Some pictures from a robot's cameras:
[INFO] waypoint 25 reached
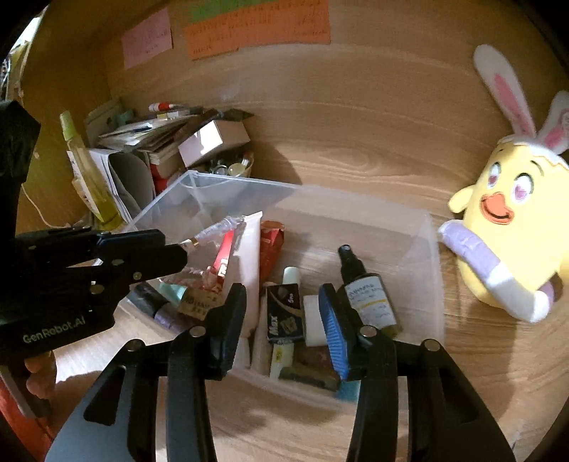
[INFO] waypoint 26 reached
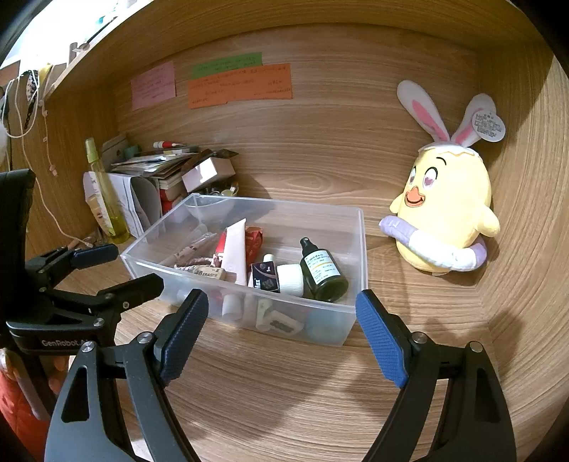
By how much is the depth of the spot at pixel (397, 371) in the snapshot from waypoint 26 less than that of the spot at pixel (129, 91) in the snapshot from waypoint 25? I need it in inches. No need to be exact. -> 9 inches
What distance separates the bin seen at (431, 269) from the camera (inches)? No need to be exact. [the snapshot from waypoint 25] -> 5 inches
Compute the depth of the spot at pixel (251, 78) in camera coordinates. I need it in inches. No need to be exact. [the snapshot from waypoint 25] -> 9 inches
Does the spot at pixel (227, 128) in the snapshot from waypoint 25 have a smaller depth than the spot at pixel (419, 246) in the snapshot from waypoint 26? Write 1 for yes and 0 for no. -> 0
